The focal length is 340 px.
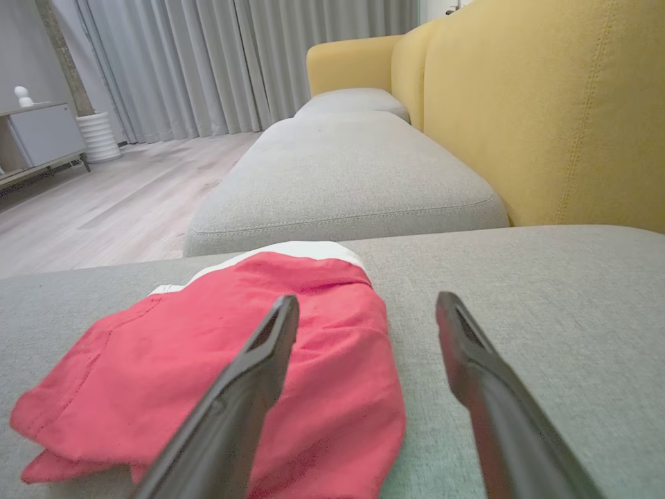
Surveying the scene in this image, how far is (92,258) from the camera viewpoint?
1.327 m

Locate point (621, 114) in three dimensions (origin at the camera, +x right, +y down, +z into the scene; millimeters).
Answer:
(358, -170, 398)

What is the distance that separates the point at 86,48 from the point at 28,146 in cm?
154.6

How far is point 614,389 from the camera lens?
0.540 feet

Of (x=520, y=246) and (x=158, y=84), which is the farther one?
(x=158, y=84)

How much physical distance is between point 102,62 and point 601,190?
4119mm

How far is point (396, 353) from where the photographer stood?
0.206 meters

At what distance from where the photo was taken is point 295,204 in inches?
22.46

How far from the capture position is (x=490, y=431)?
0.062m

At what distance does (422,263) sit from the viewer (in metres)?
0.310

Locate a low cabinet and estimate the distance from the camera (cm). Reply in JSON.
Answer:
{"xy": [47, 135], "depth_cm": 236.2}

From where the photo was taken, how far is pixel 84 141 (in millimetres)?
2661

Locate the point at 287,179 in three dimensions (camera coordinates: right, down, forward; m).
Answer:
(-0.081, -0.127, 0.646)

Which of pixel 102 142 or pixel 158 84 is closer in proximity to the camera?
pixel 102 142

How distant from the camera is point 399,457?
0.150m

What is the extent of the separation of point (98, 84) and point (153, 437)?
13.287 ft

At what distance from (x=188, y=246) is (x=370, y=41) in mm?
2417

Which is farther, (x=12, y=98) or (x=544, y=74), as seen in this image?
(x=12, y=98)
